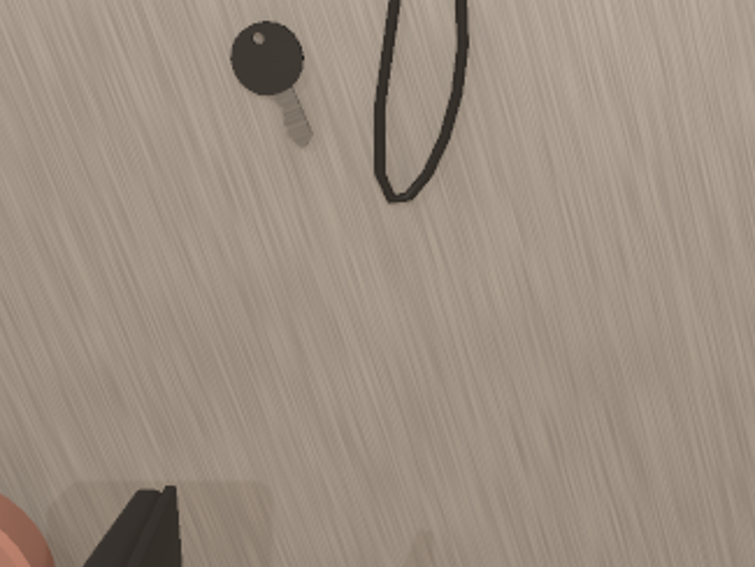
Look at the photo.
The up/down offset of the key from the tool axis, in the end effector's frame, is 0.021 m up.
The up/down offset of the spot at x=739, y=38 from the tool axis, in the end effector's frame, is 0.033 m up.
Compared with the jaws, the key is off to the left.
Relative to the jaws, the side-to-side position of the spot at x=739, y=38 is 0.089 m to the right.
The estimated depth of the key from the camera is 0.357 m.
